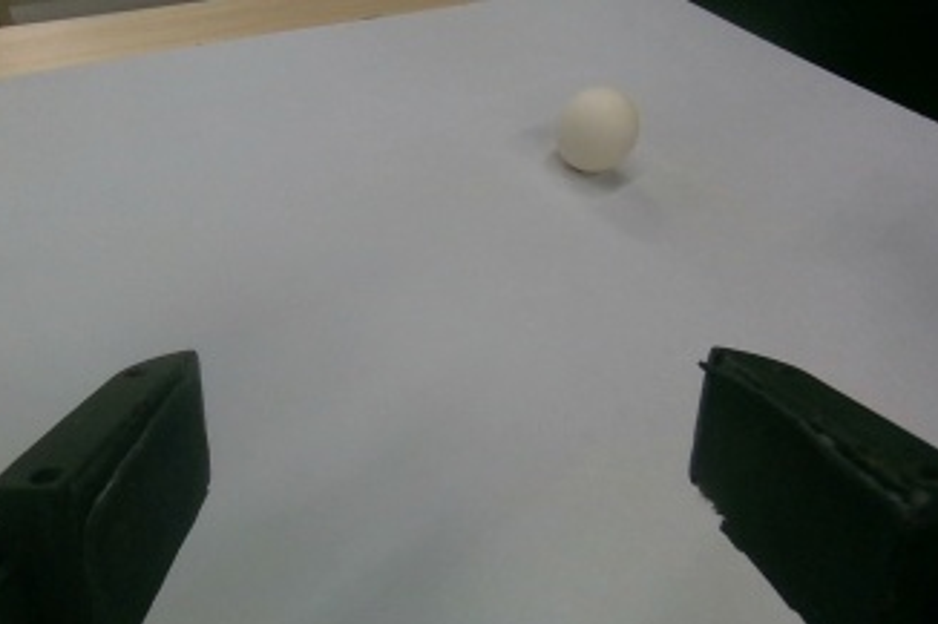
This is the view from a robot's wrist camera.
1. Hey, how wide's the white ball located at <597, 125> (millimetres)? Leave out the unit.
36
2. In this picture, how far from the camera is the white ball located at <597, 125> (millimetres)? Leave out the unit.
291
